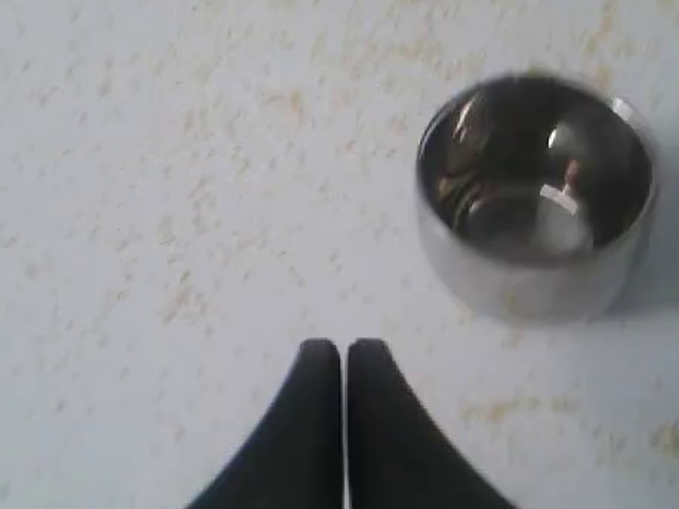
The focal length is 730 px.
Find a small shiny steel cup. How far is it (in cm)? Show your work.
Pixel: (537, 179)
Endpoints: (536, 74), (536, 323)
Apparent size = 323 − 74 = 249 px
Actual size ≈ 7.9 cm
Depth = focal length × actual size ÷ apparent size = 730 × 7.9 ÷ 249 = 23.2 cm
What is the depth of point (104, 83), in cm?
35.6
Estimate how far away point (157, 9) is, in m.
0.371
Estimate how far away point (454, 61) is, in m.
0.318
